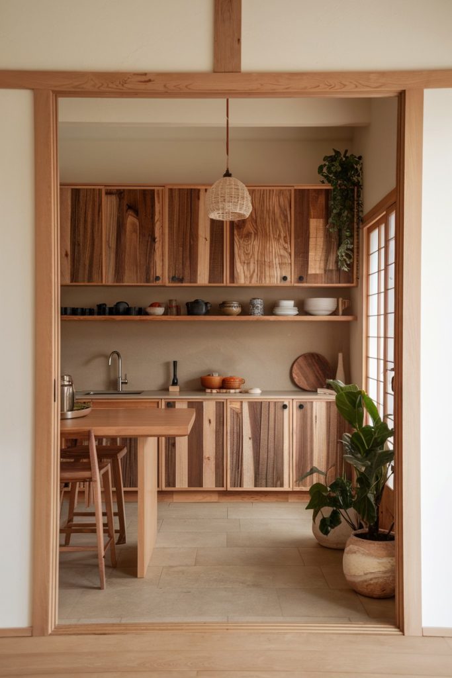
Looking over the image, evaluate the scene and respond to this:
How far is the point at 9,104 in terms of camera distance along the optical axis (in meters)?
2.63

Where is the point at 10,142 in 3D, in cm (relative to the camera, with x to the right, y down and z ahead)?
(-98, -89, 263)

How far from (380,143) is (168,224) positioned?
183cm

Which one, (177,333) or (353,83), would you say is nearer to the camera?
(353,83)

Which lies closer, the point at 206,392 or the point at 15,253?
the point at 15,253

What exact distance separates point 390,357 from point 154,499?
1.87 metres

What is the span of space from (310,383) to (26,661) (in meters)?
3.42

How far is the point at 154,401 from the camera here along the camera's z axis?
4.83 meters

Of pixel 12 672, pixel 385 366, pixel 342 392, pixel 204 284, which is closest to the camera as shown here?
pixel 12 672

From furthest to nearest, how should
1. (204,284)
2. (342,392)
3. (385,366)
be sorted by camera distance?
(204,284) > (385,366) > (342,392)

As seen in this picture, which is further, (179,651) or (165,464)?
(165,464)

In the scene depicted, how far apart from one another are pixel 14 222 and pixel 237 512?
2918 millimetres

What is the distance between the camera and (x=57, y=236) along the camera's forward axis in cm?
271

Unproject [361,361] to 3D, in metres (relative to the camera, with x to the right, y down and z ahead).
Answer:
(1.12, 0.18, 4.82)

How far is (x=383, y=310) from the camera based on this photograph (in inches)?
165

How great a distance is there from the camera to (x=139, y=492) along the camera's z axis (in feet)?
11.0

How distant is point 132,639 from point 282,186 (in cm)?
364

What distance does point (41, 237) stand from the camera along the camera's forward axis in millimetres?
2627

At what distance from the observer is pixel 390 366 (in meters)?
3.97

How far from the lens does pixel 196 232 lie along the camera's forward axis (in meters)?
4.94

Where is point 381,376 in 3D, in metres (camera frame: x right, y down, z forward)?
(1.16, 0.28, 4.30)

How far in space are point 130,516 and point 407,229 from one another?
306cm

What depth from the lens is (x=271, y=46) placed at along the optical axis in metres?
2.63
